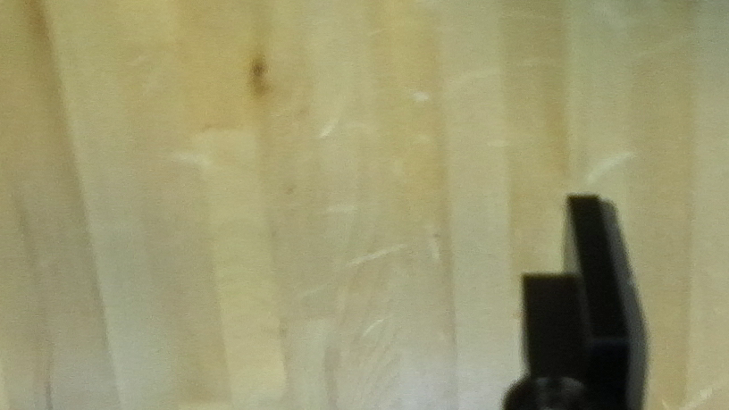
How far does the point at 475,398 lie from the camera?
462 mm

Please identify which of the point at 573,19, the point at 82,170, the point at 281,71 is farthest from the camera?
the point at 82,170

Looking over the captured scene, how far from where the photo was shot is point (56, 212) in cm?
46.4

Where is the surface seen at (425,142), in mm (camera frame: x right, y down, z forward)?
(28, -28, 425)

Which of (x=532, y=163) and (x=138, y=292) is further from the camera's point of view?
(x=138, y=292)

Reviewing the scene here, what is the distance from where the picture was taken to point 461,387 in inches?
18.16

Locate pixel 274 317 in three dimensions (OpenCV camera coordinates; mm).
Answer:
(-42, 55, 464)

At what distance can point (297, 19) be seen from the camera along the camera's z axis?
0.418 meters

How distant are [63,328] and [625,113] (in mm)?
290

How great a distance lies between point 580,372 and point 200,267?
0.358 m

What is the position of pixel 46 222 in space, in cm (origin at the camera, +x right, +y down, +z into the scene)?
(-14.7, 0.9, 46.6)

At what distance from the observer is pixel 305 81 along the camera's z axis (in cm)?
42.6

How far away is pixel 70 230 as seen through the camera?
0.466 metres

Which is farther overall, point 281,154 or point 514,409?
point 281,154

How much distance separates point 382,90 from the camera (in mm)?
421

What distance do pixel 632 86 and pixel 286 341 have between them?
20.6 cm

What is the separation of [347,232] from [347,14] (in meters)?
0.101

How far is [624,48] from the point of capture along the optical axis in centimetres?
39.8

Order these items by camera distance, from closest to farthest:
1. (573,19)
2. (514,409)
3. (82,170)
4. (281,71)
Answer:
(514,409), (573,19), (281,71), (82,170)

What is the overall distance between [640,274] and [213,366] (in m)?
0.214

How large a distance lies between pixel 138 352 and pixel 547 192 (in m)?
0.216

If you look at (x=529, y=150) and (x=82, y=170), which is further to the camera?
(x=82, y=170)

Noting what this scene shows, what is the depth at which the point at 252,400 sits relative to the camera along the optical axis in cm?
48.0
